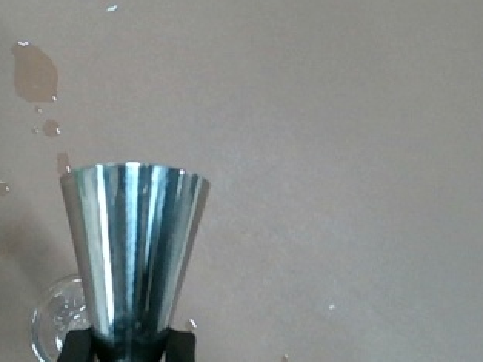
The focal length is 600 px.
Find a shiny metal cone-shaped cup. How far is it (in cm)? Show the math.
Pixel: (133, 213)
Opposite edges: (130, 162), (164, 331)
Size in pixels = √((164 - 130)² + (331 - 162)²) = 172 px
Physical size ≈ 4.4 cm
Distance = focal length × physical size / size in pixels = 600 × 4.4 / 172 = 15.3 cm
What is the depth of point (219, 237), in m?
0.36
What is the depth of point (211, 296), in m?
0.37
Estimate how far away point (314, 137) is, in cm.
36.1
